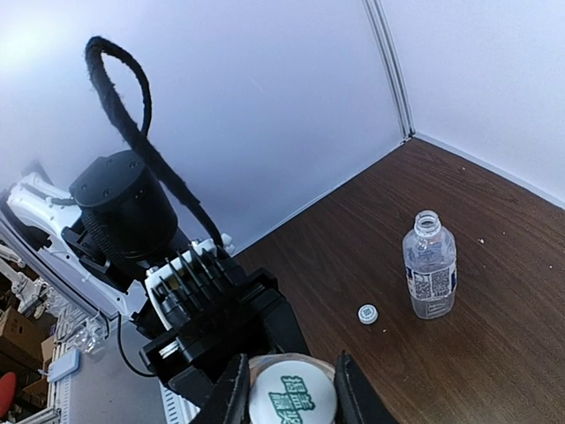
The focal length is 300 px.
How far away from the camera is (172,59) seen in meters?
0.499

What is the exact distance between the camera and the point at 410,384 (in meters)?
0.344

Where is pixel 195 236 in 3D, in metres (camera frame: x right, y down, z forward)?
(-0.218, 0.063, 0.696)

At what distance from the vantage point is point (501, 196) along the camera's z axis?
0.493 metres

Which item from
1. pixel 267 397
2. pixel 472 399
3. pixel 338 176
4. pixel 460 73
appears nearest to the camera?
pixel 267 397

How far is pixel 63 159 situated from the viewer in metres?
0.483

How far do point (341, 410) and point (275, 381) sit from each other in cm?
2.4

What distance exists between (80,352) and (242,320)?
0.806 m

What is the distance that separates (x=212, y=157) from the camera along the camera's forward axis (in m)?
0.624

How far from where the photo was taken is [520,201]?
1.522 ft

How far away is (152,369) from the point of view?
5.75 inches

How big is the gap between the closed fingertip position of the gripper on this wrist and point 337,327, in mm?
404

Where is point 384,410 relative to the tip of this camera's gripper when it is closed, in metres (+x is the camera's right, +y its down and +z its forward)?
(0.022, -0.006, -0.033)

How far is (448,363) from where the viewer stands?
0.340 m

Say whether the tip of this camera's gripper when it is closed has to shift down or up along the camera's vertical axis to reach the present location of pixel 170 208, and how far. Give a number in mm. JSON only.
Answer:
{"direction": "up", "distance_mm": 55}

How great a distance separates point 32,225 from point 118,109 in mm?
409

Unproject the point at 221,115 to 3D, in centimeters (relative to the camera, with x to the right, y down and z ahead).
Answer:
(-13.6, -19.7, 59.1)

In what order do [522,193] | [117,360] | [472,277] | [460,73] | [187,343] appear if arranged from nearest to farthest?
[187,343], [472,277], [522,193], [460,73], [117,360]

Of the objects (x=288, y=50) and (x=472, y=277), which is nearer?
(x=472, y=277)

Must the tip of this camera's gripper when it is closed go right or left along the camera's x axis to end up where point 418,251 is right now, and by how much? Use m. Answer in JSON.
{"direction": "right", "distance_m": 0.150}

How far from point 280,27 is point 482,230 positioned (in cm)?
56.8

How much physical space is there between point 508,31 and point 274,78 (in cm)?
48.0

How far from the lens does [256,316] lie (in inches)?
6.51

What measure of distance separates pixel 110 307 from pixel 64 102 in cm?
53.4

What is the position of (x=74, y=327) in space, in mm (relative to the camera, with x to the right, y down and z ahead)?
(-633, 349, 691)

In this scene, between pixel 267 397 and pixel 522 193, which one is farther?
pixel 522 193
